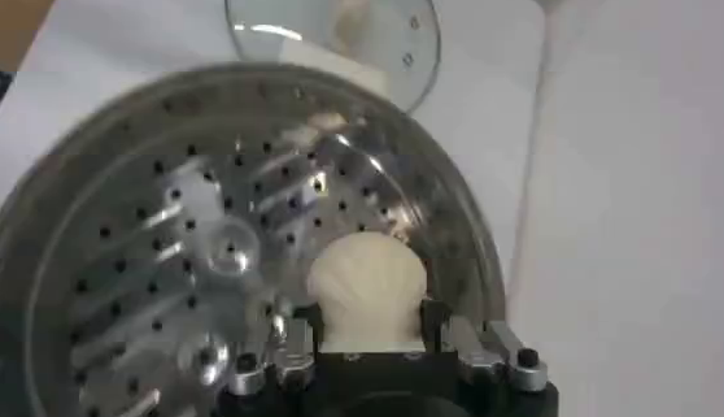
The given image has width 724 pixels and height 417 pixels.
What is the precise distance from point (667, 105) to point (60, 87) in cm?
61.5

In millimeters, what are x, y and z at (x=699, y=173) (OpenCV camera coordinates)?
(310, -32, 391)

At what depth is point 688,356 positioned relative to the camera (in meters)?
0.349

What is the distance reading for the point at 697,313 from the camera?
1.160 ft

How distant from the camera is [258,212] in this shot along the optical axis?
0.306 meters

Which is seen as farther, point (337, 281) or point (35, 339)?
point (35, 339)

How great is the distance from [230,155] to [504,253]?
0.394m

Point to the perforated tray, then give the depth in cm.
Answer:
(181,279), 27.7 cm

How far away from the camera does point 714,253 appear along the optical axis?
0.358m

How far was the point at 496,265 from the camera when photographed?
0.287m

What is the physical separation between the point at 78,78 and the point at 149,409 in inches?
13.18

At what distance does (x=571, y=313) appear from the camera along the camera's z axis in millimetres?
466

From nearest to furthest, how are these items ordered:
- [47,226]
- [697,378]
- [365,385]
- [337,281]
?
1. [365,385]
2. [337,281]
3. [47,226]
4. [697,378]

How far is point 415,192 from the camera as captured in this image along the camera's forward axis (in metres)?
0.326

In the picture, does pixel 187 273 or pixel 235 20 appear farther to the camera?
pixel 235 20

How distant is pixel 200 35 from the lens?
1.531 feet

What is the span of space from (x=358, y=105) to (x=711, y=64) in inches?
14.73

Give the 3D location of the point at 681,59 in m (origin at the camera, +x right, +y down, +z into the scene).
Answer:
(0.333, -0.155, 0.445)
